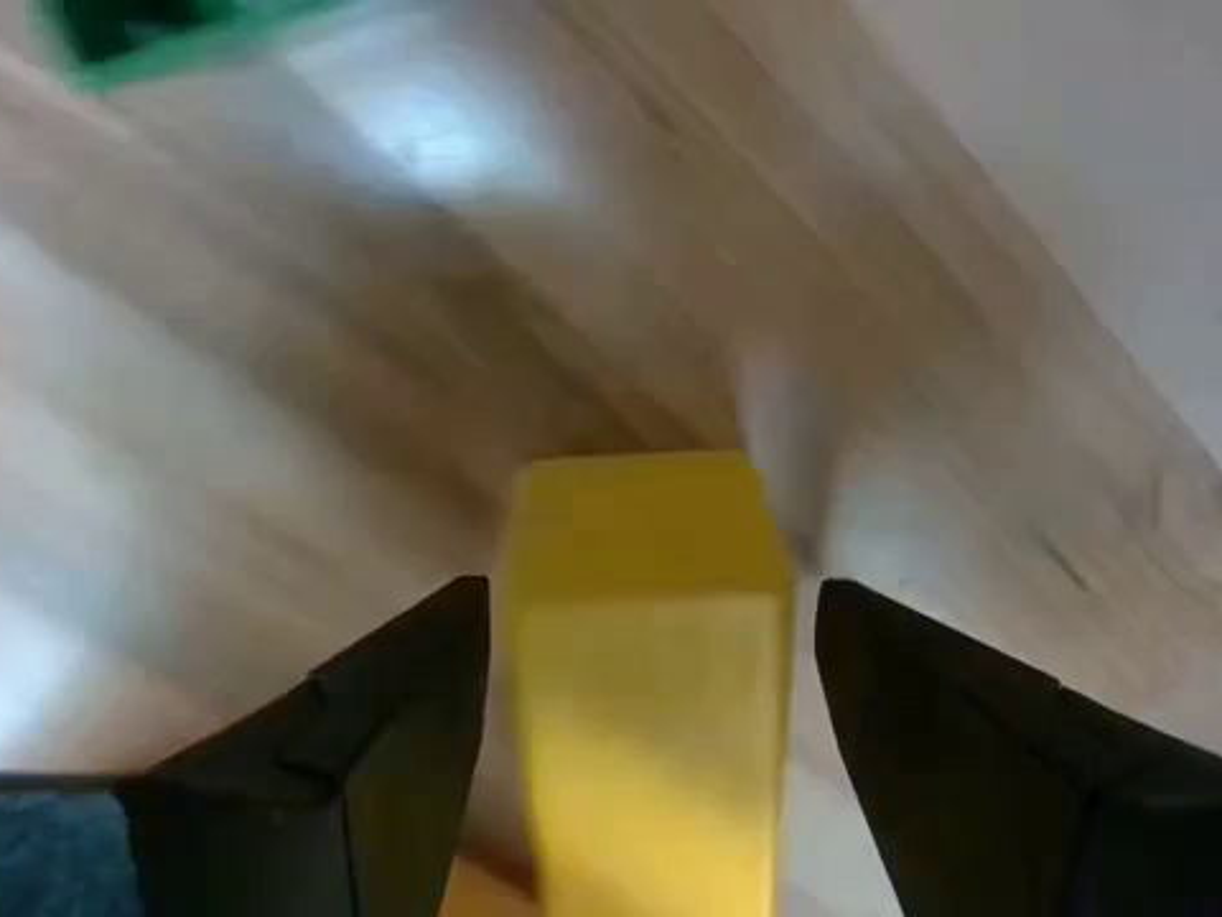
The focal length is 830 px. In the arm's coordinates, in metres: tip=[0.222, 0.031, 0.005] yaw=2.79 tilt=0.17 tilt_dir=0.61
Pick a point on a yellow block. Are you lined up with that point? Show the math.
Yellow block: pixel (645, 648)
Where the gripper would land: (656, 609)
Gap right in the picture ~ -0.002 m
Gap up in the picture ~ 0.008 m (as if seen from straight overhead; perspective puts the point's pixel below the landing spot)
Picture right, in the arm's axes = (cos(yaw), sin(yaw)) = (cos(2.79), sin(2.79)) = (-0.939, 0.344)
Picture up, in the arm's axes = (-sin(yaw), cos(yaw)) = (-0.344, -0.939)
Move = gap right * picture right + gap up * picture up = -0.002 * (-0.939, 0.344) + 0.008 * (-0.344, -0.939) = (-0.001, -0.008) m
Target = tip + move = (0.222, 0.031) + (-0.001, -0.008) = (0.221, 0.023) m
Distance to move = sqrt((-0.001)**2 + (-0.008)**2) = 0.008 m
Lined up (within 0.02 m)? 0.008 < 0.02, so yes
